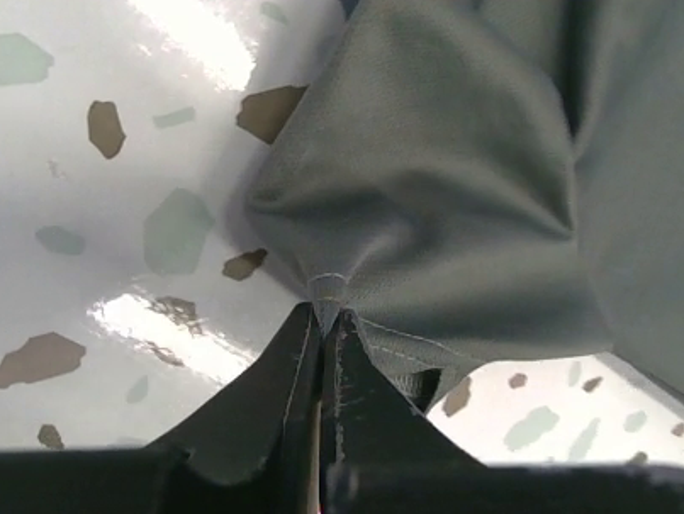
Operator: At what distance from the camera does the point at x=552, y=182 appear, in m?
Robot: around 0.212 m
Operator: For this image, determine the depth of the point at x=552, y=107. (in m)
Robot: around 0.205 m
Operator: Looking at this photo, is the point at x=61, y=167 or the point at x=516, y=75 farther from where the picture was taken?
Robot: the point at x=516, y=75
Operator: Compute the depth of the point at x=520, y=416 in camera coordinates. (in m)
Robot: around 0.263 m
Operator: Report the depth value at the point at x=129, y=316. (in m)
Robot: around 0.177 m
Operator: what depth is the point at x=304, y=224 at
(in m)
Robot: around 0.186 m
